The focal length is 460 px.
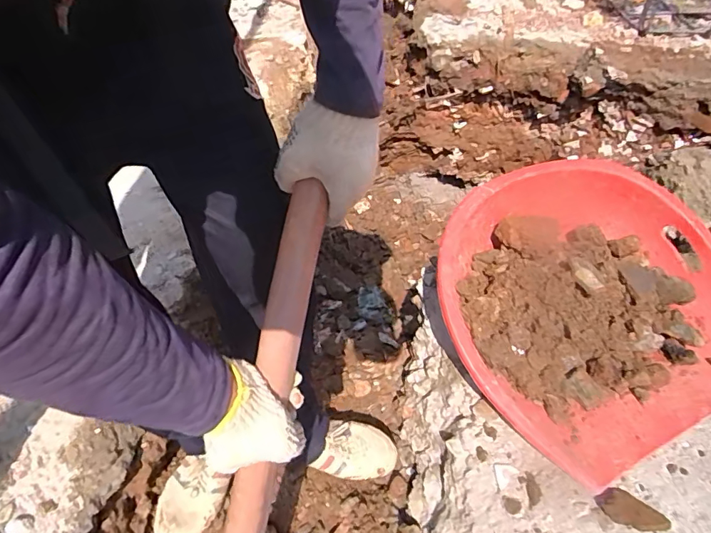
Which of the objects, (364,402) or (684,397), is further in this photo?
(364,402)

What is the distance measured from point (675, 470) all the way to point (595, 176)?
0.46 metres

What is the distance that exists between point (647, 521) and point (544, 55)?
6.114 feet

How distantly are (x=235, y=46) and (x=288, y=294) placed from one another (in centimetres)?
24.5

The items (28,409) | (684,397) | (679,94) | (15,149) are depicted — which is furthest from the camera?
(679,94)

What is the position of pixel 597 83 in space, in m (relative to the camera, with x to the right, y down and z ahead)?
(0.910, -0.689, 1.671)

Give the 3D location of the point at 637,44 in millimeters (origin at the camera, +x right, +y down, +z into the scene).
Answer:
(1092, -862, 1708)

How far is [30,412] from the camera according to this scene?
2.344 feet

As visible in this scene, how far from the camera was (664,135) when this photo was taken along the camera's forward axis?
1.74 m

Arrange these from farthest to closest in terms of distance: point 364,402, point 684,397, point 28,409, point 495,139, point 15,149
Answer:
point 495,139 > point 364,402 > point 28,409 > point 684,397 > point 15,149

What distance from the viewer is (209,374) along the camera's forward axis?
36.8cm

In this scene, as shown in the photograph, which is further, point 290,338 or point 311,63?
point 311,63

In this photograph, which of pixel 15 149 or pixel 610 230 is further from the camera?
pixel 610 230

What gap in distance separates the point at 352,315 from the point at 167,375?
1437 millimetres

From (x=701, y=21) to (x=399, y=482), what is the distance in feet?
7.75

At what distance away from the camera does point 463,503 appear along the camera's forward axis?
0.58 meters

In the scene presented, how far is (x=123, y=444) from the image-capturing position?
0.70 meters

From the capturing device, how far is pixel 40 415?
0.71 meters

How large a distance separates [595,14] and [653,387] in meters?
1.98

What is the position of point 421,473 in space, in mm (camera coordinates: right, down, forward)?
(101, 316, 702)

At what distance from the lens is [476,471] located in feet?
1.90

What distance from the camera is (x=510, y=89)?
1885 mm

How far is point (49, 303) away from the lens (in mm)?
261
